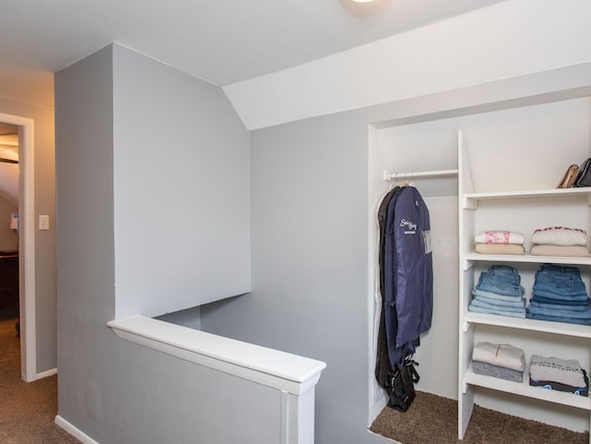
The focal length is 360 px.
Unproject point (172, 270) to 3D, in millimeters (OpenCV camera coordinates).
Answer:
(-722, 287, 2082)

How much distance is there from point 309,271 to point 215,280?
2.05 ft

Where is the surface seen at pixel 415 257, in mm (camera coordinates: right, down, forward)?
(700, 206, 2088)

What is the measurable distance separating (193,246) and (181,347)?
844 millimetres

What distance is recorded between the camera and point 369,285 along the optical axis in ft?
6.89

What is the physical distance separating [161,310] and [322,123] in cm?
149

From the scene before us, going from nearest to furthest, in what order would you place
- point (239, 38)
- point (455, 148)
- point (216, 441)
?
1. point (216, 441)
2. point (239, 38)
3. point (455, 148)

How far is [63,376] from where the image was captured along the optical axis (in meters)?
2.07

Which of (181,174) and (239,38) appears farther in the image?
(181,174)

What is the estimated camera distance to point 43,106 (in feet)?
8.92

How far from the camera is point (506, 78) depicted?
67.6 inches

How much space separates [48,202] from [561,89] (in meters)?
3.36

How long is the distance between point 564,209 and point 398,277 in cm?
99

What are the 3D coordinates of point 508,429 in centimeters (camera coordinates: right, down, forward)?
(118, 115, 200)

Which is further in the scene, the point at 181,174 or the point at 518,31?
the point at 181,174

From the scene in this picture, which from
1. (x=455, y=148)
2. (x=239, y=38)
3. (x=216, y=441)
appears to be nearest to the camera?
(x=216, y=441)

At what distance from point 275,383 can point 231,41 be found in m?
1.60

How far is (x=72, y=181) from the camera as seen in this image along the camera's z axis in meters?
2.03

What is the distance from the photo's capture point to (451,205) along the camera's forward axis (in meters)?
2.34

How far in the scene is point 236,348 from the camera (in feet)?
4.70

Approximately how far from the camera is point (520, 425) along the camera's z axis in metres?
2.04

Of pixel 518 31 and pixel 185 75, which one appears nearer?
pixel 518 31

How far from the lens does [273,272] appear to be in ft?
8.24
